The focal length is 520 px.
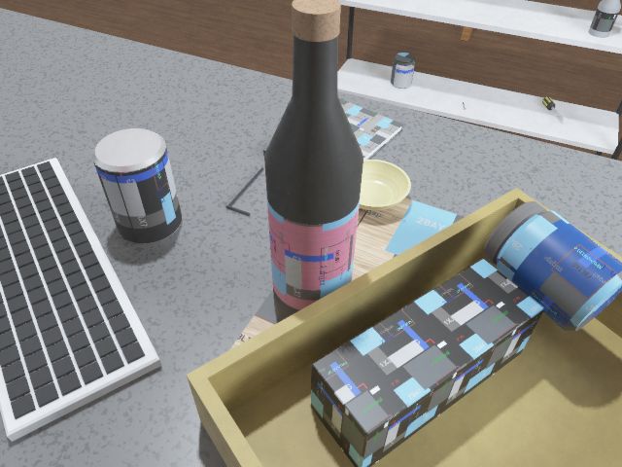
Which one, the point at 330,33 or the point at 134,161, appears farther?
the point at 134,161

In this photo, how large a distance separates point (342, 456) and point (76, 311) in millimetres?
285

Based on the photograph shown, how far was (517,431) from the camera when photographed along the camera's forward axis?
43.8 cm

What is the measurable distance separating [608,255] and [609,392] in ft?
0.429

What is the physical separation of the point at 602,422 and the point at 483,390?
0.098m

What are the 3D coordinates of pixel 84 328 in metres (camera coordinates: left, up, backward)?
(0.214, -0.090, -0.495)

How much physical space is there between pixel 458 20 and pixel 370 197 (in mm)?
992

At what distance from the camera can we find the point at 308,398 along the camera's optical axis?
1.501 feet

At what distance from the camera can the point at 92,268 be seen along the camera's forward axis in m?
0.544

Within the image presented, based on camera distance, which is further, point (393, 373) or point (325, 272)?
point (325, 272)

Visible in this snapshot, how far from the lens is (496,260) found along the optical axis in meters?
0.475

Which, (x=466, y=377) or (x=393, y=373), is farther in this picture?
(x=466, y=377)

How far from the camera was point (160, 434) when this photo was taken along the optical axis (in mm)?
437

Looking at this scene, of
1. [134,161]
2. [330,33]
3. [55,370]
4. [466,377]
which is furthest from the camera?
[134,161]

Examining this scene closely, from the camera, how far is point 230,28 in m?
2.709

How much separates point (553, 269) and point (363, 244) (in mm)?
217

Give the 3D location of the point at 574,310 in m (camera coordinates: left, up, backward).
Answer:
(-0.209, -0.061, -0.416)

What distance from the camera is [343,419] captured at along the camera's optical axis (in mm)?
391

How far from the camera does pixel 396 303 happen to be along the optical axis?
0.513 metres

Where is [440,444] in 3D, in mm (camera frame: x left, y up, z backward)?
(-107, -173, -430)

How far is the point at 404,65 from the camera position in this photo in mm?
1650

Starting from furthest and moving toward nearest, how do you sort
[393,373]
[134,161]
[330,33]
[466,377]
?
[134,161]
[466,377]
[393,373]
[330,33]
